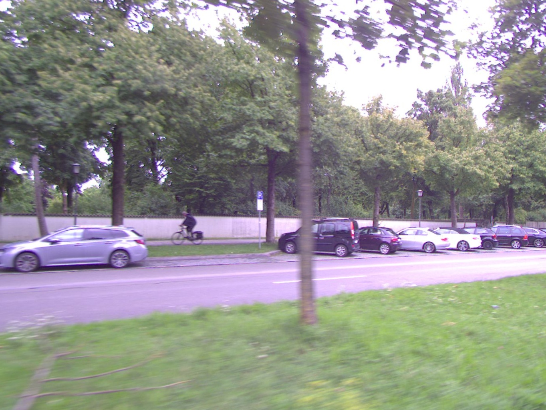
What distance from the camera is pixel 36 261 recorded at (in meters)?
13.4

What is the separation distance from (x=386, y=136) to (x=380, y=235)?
7.79 metres

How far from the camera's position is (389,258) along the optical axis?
16450 mm

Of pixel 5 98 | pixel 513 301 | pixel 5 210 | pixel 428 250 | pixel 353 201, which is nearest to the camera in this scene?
pixel 513 301

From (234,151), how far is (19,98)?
9829mm

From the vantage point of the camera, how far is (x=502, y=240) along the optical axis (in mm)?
26874

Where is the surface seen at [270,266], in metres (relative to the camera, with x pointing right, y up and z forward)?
(-0.08, -1.98, 13.13)

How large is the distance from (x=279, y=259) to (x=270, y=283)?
691cm

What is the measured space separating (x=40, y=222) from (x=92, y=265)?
14.0 meters

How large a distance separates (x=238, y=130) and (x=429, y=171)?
17.8m

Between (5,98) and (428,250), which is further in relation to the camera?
(428,250)

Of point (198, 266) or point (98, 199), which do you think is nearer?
point (198, 266)

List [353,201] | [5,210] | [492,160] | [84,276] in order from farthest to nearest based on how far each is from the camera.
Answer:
[353,201]
[492,160]
[5,210]
[84,276]

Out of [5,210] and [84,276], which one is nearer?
[84,276]

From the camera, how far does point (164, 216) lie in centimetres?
3032

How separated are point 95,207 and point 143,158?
15718 millimetres

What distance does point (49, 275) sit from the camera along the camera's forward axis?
11504mm

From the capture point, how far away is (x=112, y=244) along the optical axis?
14.2 metres

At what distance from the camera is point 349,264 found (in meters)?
14.1

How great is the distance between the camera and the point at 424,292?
22.7ft

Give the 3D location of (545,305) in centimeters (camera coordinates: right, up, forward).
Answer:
(411, -145, 566)

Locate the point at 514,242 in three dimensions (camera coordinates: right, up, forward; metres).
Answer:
(16.89, -2.49, 26.47)

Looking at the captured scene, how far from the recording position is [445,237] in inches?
867
